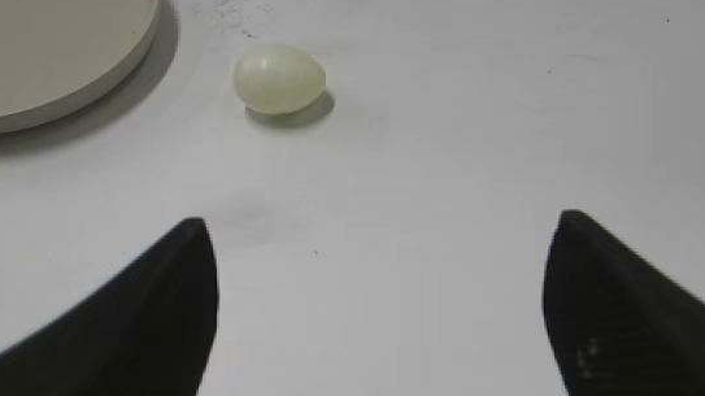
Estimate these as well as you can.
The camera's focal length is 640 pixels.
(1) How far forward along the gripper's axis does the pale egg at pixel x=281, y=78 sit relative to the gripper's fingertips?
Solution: 25.6 centimeters.
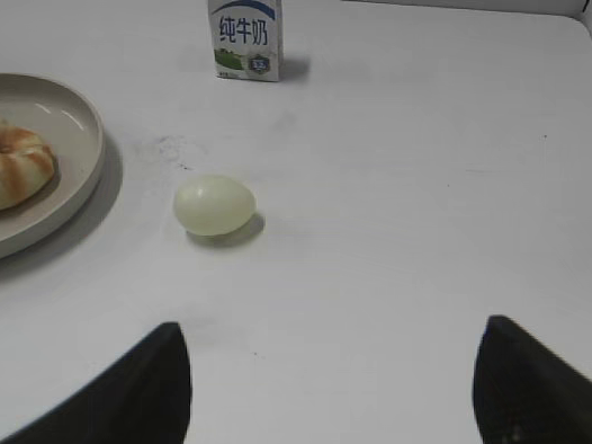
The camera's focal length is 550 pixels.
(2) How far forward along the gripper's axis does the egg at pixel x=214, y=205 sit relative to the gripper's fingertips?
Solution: 25.1 centimeters.
